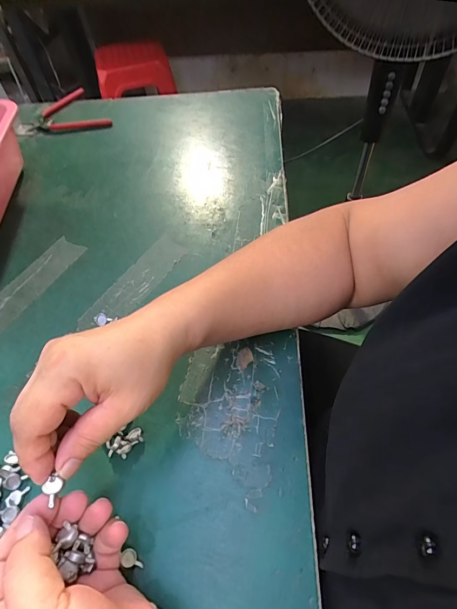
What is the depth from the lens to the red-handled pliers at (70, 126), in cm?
58.0
